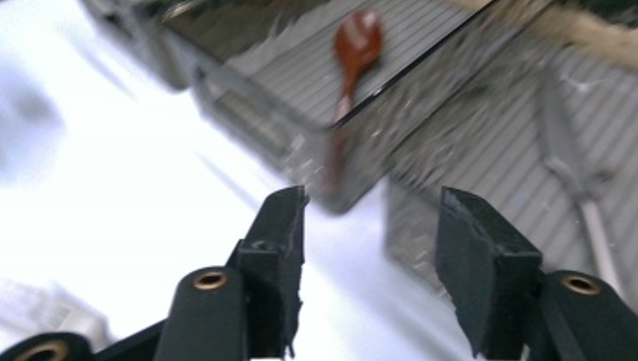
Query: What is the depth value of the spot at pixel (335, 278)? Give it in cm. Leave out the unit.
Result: 20.8
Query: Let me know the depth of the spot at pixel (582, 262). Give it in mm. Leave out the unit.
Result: 199
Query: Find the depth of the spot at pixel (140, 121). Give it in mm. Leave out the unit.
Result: 304
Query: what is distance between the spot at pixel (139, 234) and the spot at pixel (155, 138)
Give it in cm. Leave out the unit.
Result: 8.2
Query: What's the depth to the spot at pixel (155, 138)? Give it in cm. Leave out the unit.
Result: 29.1
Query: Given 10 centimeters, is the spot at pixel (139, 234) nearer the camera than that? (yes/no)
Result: No.
